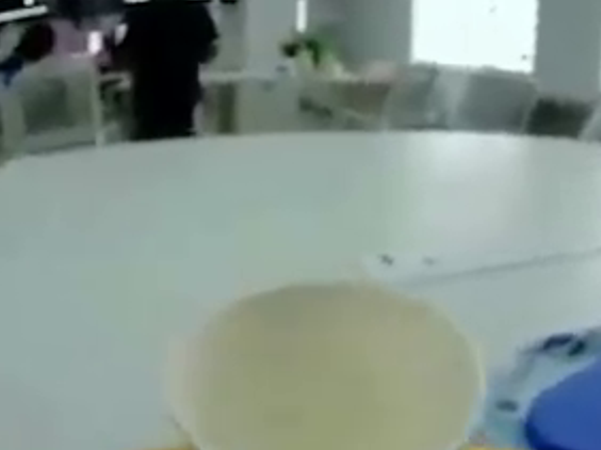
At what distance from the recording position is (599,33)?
2.172m

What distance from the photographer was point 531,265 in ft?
1.118

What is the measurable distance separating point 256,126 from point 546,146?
7.367 feet

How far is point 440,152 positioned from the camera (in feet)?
2.529

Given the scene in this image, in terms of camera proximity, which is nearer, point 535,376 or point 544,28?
point 535,376

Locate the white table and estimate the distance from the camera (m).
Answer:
(261,216), 0.433 m

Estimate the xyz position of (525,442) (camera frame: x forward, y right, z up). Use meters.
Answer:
(0.159, 0.095, -0.091)

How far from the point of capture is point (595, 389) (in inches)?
7.09

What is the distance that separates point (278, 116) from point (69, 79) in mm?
1436

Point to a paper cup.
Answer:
[325, 419]

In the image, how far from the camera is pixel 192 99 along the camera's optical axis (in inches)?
97.20

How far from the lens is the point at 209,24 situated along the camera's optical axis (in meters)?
2.318

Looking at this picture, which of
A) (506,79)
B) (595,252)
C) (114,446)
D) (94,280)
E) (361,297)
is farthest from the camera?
(506,79)

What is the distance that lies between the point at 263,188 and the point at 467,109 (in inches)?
81.13

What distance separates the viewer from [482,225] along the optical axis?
1.411 feet

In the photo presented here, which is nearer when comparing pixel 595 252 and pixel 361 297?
pixel 361 297

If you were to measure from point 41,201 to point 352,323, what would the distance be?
19.92 inches

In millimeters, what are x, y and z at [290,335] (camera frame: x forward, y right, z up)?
(107, -2, -26)

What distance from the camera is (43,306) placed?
27.1 centimetres
